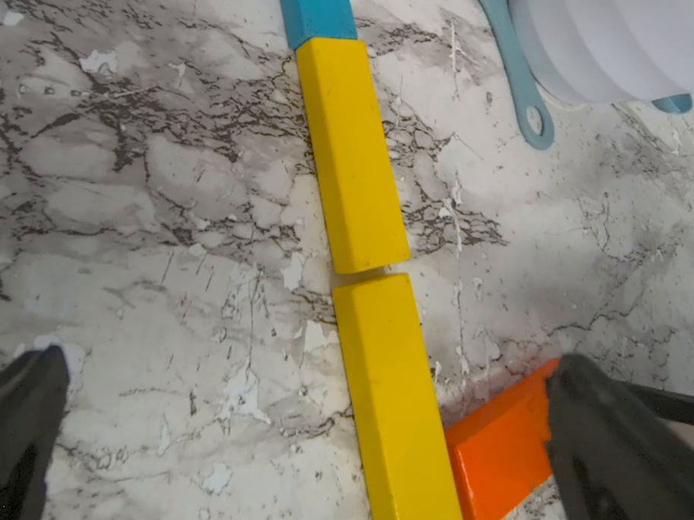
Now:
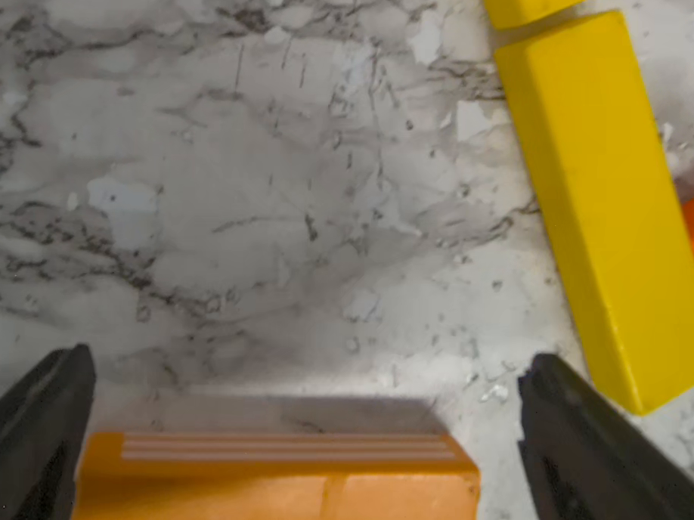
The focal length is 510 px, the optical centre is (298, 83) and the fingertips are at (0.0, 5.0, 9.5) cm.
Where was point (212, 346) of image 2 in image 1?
[94, 501]
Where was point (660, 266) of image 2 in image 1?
[429, 467]
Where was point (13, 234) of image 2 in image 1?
out of view
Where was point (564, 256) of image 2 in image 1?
[366, 452]
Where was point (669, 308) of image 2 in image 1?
[436, 502]
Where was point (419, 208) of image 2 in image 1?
[271, 400]
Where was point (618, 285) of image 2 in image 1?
[401, 476]
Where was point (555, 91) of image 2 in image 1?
[367, 322]
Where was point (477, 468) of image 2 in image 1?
out of view
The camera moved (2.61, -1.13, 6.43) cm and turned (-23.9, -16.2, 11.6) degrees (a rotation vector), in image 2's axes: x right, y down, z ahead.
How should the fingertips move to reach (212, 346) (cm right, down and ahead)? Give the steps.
Match in image 1: (94, 501)
Lens distortion: small
With the camera's turn undone = (94, 501) rotated by (23.9, 16.2, -11.6) degrees = (320, 225)
Shift in y = 225 - 346 = -121 px
Pixels from centre = 225 - 83 = 142 px
Depth = (focal length × move down - pixels from centre × move ahead) / shift = (510 × (-1.13) - 142 × 6.43) / (-121) = (-576.3 - 913.06) / (-121) = -1489.36 / (-121) = 12.3 cm
Right of the camera ≈ -2.1 cm
Down from the camera ≈ 5.9 cm
Offset = (right, down, depth) - fingertips = (-2.1, 5.9, 12.3) - (0.0, 5.0, 9.5) = (-2.1, 0.9, 2.8) cm
Between the fingers? no
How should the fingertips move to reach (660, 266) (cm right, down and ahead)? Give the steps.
Match in image 1: (429, 467)
Lens distortion: small, but non-square pixels can throw off triangulation
Estimated depth ≈ 12.5 cm
Right of the camera ≈ 8.9 cm
Down from the camera ≈ 4.2 cm
Offset = (right, down, depth) - fingertips = (8.9, 4.2, 12.5) - (0.0, 5.0, 9.5) = (8.9, -0.8, 3.0) cm
Between the fingers? no
